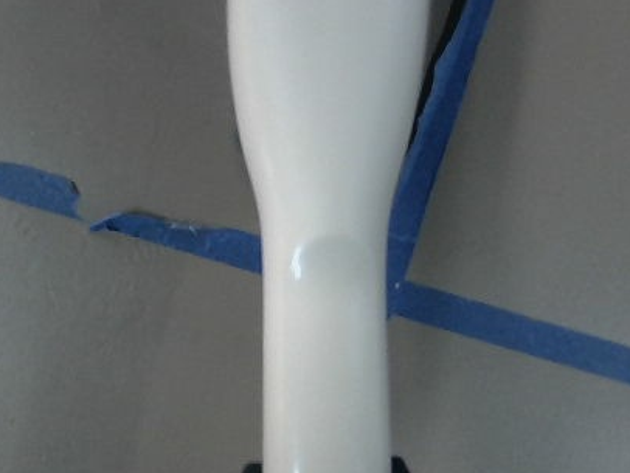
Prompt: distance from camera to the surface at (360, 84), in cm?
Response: 15.2 cm.

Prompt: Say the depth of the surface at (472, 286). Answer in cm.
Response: 19.2 cm.

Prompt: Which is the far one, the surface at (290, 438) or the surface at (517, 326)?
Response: The surface at (517, 326).

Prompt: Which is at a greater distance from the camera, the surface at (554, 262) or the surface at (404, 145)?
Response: The surface at (554, 262).

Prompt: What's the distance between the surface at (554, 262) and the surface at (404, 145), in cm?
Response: 6.0 cm.

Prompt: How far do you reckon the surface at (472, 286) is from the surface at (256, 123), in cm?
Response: 7.5 cm.

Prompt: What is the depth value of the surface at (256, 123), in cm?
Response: 15.7 cm.

